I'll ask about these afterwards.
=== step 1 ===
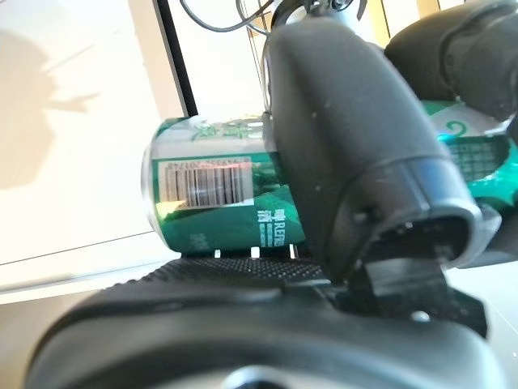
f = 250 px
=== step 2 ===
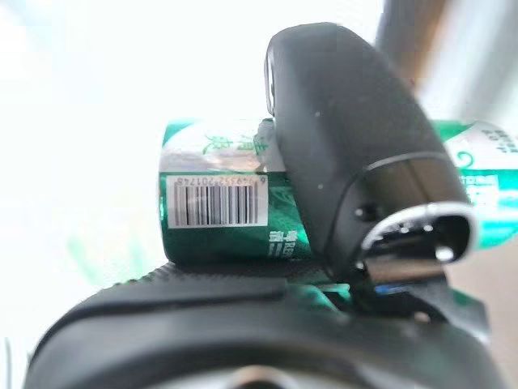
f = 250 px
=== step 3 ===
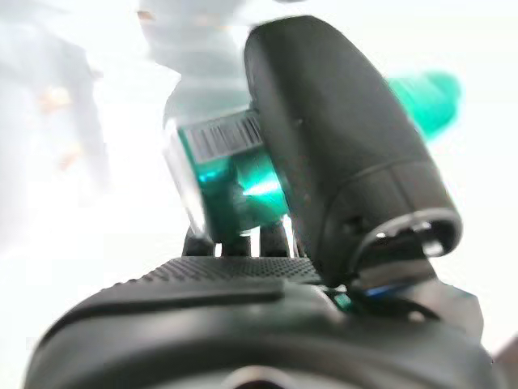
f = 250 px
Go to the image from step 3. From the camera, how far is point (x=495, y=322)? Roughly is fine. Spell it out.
Eight inches.
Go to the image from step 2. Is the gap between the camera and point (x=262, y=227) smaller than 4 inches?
Yes.
